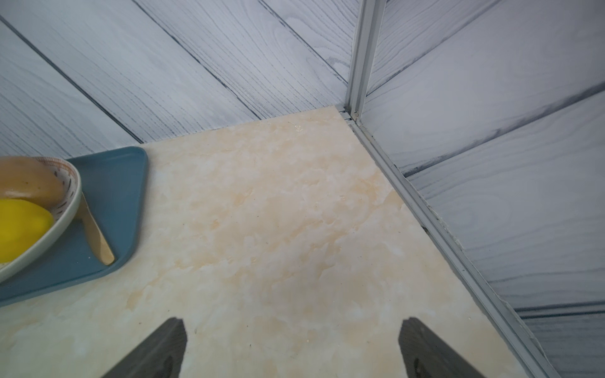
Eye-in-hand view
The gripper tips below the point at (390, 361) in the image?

No.

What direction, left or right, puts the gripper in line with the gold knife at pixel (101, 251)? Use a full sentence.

From the hand's current position, the gold knife at pixel (101, 251) is to the left.

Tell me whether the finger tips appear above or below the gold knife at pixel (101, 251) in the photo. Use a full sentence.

The finger tips appear below the gold knife at pixel (101, 251) in the photo.

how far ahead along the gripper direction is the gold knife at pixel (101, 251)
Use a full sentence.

Along the tool axis, the gold knife at pixel (101, 251) sits beyond the tool tip by 13.5cm.

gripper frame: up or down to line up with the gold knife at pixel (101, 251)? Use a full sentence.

In the gripper's own frame, the vertical direction toward the gold knife at pixel (101, 251) is down.

